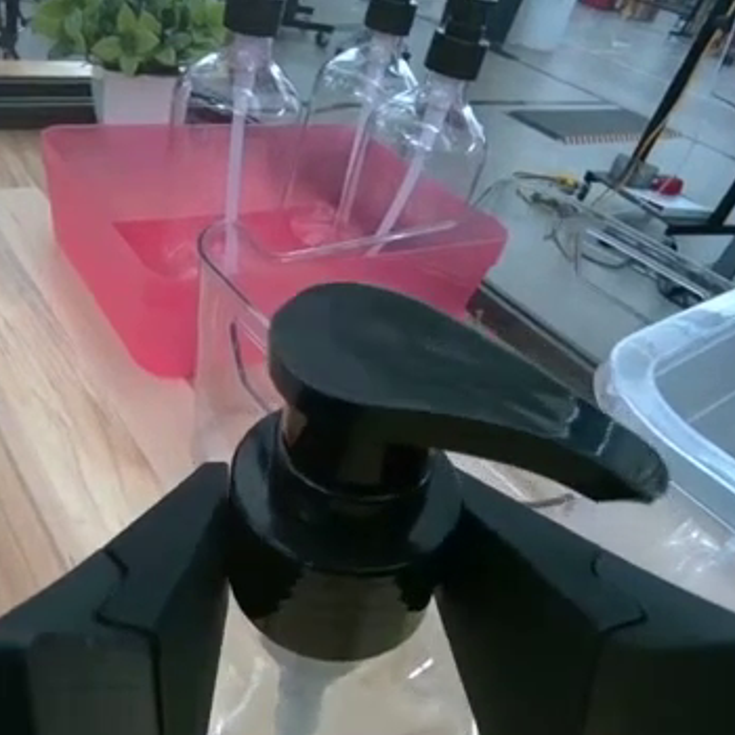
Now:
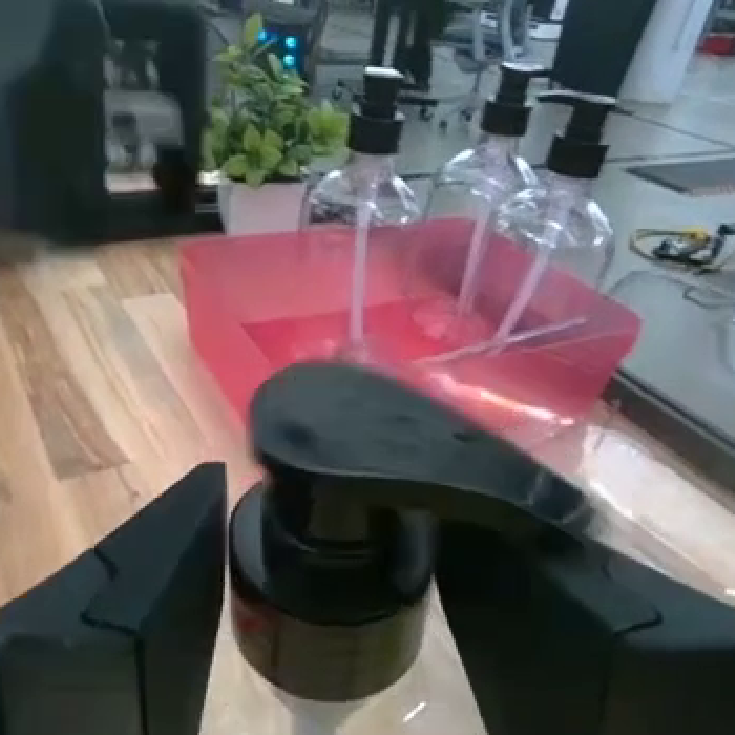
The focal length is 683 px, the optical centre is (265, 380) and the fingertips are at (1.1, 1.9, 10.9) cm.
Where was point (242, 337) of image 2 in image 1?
[114, 235]
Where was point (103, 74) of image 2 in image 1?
out of view
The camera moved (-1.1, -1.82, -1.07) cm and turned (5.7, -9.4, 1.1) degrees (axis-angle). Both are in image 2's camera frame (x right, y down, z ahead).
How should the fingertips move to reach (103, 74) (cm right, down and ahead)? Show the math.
In image 1: out of view, so can't triangulate
Depth ≈ 15.7 cm
Right of the camera = (x - centre x) · depth / focal length = (103 - 265) · 15.7 / 683 = -3.7 cm
Down from the camera = (y - centre y) · depth / focal length = (74 - 380) · 15.7 / 683 = -7.0 cm
From the fingertips = (right, down, depth) - fingertips = (-3.7, -7.0, 15.7) - (1.1, 1.9, 10.9) = (-4.8, -8.9, 4.8) cm
Between the fingers? no
